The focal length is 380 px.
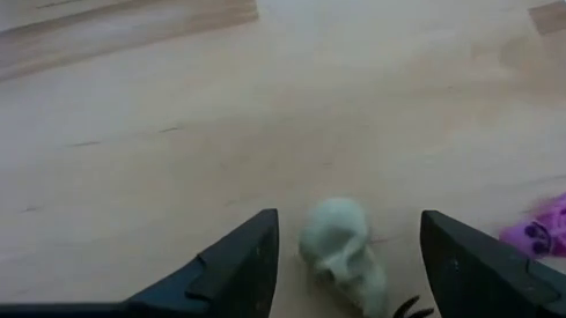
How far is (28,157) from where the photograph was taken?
13.6cm

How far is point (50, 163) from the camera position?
0.440 ft

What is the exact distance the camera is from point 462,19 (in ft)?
0.421

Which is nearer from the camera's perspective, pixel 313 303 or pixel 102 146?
pixel 313 303

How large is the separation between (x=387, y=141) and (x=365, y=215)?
0.026 metres

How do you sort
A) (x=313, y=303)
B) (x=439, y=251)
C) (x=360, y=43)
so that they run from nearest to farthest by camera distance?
(x=439, y=251)
(x=313, y=303)
(x=360, y=43)

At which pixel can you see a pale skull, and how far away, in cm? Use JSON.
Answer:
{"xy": [345, 256], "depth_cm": 10.2}

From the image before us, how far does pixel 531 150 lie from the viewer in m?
0.114

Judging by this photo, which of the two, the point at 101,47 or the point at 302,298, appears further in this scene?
the point at 101,47

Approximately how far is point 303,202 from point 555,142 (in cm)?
8.4

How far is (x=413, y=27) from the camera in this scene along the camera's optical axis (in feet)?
0.426

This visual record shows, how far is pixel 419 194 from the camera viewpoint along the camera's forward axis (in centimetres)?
11.5

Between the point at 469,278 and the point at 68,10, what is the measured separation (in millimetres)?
163

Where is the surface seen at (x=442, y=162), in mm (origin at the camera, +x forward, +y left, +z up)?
(117, -51, -1)

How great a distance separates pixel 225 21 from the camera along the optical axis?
0.460ft

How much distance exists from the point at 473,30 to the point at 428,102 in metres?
0.033

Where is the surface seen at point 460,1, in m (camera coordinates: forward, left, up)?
(0.130, -0.064, 0.057)

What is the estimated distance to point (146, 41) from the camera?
0.466 feet
